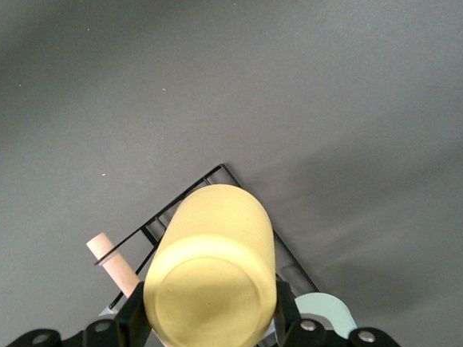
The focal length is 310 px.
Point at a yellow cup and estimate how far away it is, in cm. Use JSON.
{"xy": [210, 292], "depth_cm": 12.7}
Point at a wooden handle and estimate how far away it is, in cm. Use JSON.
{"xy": [100, 246], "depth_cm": 20.3}
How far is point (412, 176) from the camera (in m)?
0.333
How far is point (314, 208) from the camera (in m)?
0.356
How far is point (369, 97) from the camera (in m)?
0.323
